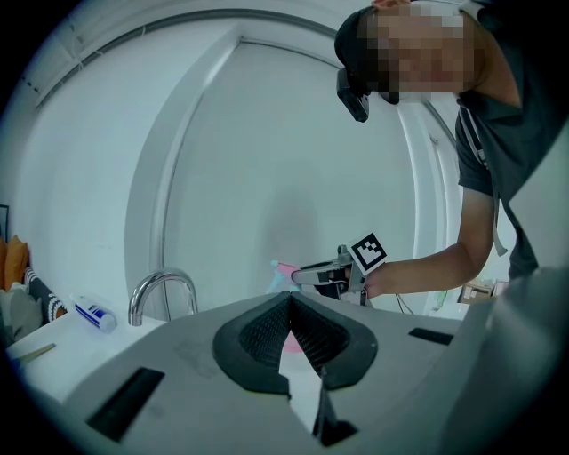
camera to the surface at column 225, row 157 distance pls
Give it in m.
0.471 m

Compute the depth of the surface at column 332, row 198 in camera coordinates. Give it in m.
0.586 m

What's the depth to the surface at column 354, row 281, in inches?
8.6 in

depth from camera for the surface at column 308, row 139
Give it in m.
0.561 m

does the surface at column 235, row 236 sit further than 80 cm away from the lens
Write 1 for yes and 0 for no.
0

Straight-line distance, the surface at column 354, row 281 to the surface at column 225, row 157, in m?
0.582 m

